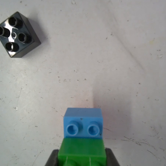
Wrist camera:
Query: Pixel (1, 18) — depth?
a) 208 mm b) 142 mm
Result: b) 142 mm
Query: Depth of the green brick at (82, 159) from the viewer?
a) 131 mm b) 73 mm c) 237 mm d) 429 mm
Result: b) 73 mm
Query: Which lies at the greater depth: pixel (6, 77) or pixel (85, 133)?
a) pixel (85, 133) b) pixel (6, 77)
Result: b) pixel (6, 77)
Query: Pixel (26, 42) vs pixel (160, 73): is the first one farther from the camera?
a) No b) Yes
Result: a) No
Query: what is distance between the green brick at (82, 159) and pixel (119, 31)
a) 125 mm b) 228 mm c) 416 mm
Result: a) 125 mm
Query: Checking: how far is pixel (119, 31) from my camera right now?
a) 57 mm b) 89 mm c) 141 mm
Result: c) 141 mm
Query: Please compute the straight-line distance between pixel (85, 133) and pixel (6, 77).
a) 122 mm b) 81 mm c) 185 mm d) 53 mm
Result: a) 122 mm
Query: camera to pixel (22, 44) distance pls
a) 78 mm b) 128 mm
Result: b) 128 mm
